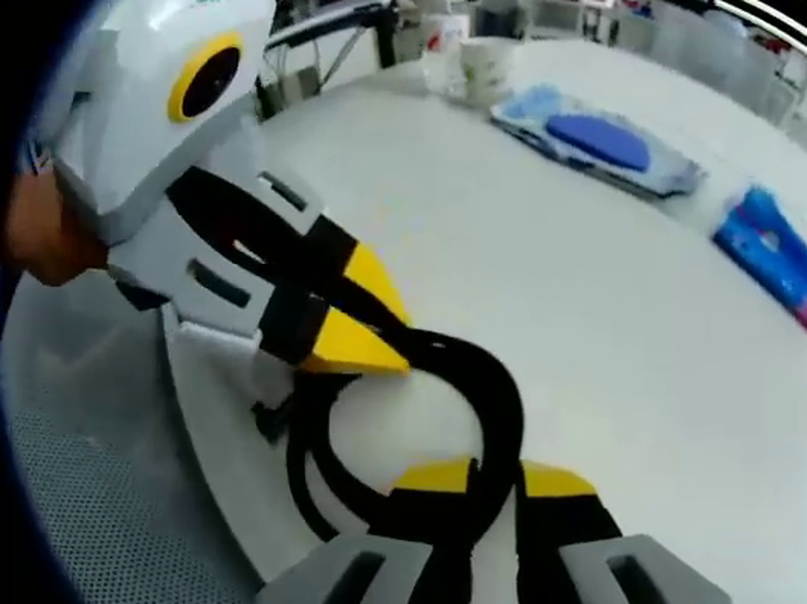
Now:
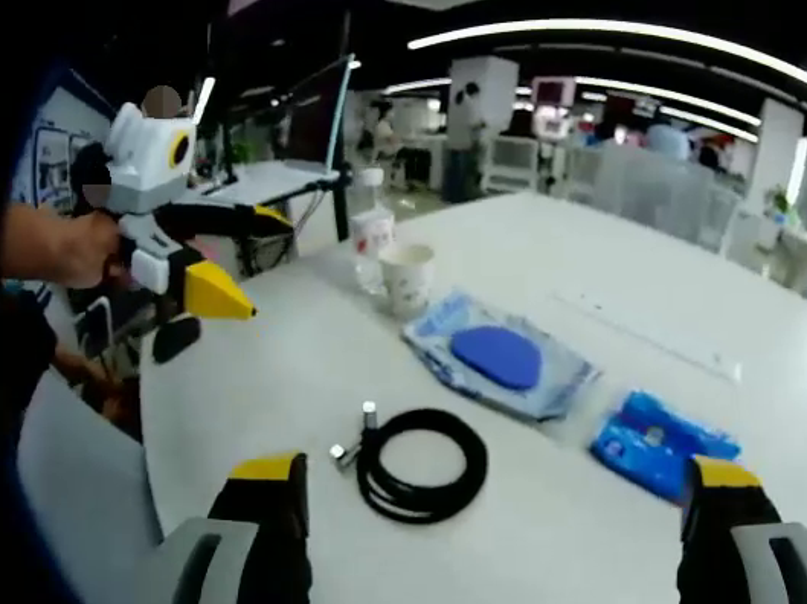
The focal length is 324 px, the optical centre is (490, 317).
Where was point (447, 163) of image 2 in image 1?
[482, 25]
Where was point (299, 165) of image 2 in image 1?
[339, 3]
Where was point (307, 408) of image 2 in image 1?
[379, 183]
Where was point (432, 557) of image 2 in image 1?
[570, 334]
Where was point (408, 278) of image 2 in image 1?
[496, 60]
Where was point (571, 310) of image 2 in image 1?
[659, 124]
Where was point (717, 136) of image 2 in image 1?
[772, 40]
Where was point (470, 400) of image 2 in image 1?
[581, 172]
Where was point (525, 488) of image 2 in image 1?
[661, 261]
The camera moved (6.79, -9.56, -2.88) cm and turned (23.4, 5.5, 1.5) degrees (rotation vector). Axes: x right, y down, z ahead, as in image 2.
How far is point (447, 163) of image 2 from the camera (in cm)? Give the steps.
Same point in image 1: (482, 25)
Lens distortion: too large to triangulate
Depth ~ 341.6 cm
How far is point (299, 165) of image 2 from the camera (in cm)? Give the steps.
Same point in image 1: (339, 3)
Lens distortion: too large to triangulate
Depth ~ 60.6 cm
